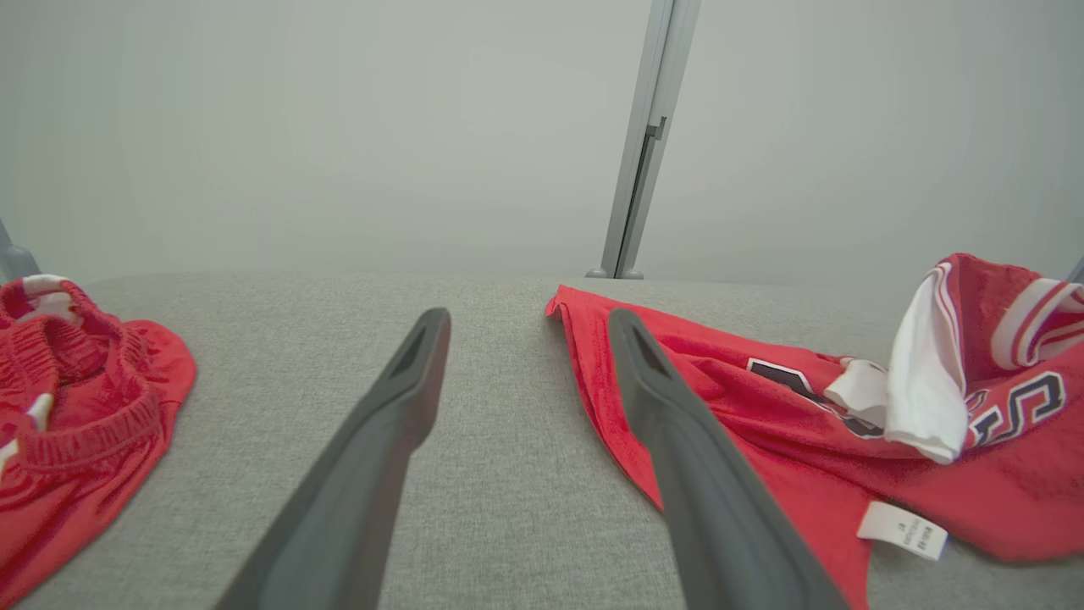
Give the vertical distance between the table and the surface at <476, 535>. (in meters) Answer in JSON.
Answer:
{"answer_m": 0.000}
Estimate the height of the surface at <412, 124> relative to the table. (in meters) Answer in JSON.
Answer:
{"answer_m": 0.098}
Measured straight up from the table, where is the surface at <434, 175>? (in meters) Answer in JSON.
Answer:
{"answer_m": 0.026}
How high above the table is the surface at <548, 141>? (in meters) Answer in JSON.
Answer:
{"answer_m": 0.088}
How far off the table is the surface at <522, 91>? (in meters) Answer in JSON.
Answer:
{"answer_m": 0.156}
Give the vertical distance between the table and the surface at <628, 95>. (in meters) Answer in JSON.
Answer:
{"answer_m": 0.164}
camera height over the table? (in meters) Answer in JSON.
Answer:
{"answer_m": 0.183}
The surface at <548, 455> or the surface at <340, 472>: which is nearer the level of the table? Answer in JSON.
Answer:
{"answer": "surface at <548, 455>"}
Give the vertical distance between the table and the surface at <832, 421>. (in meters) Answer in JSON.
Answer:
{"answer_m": 0.035}
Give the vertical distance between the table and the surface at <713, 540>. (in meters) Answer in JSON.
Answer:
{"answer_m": 0.130}
